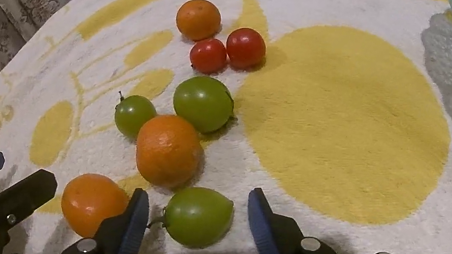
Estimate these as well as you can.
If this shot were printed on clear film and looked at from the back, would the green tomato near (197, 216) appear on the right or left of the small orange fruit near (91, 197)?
Left
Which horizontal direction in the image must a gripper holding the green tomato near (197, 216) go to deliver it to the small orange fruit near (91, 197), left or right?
Left
